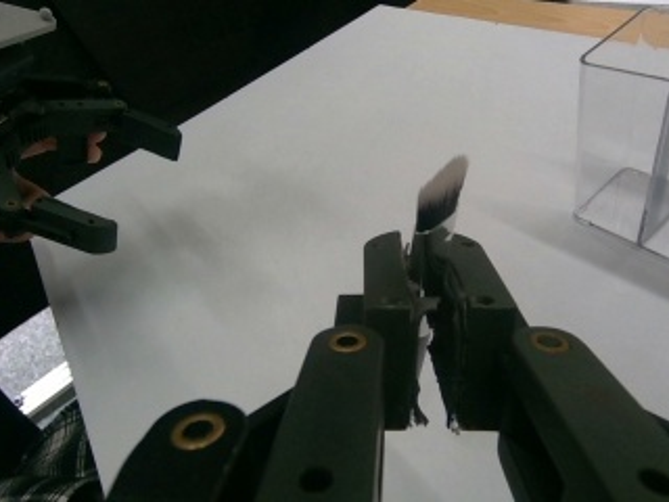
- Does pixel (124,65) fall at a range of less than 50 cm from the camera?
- No
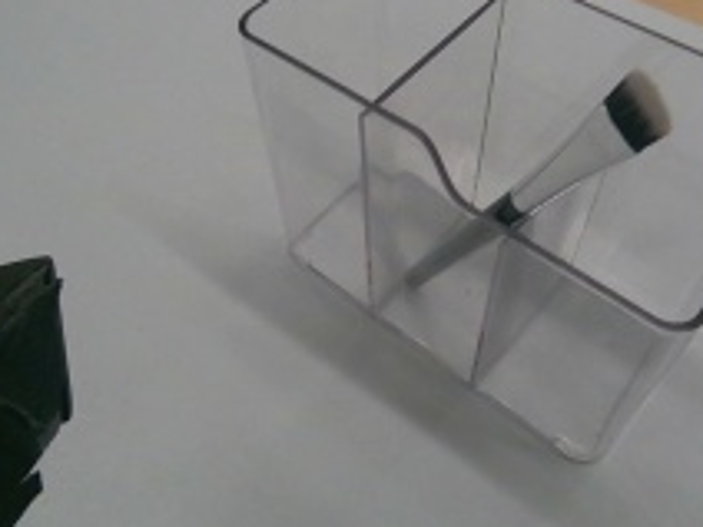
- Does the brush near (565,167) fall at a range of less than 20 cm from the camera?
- Yes
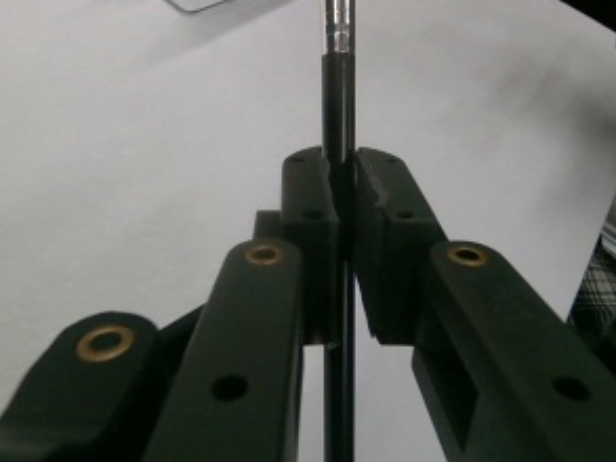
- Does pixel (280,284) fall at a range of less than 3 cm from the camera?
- No
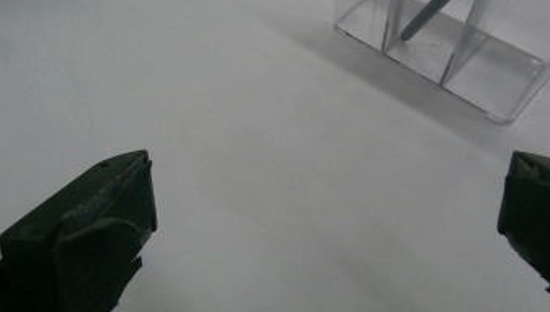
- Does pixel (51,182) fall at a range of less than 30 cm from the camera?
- Yes
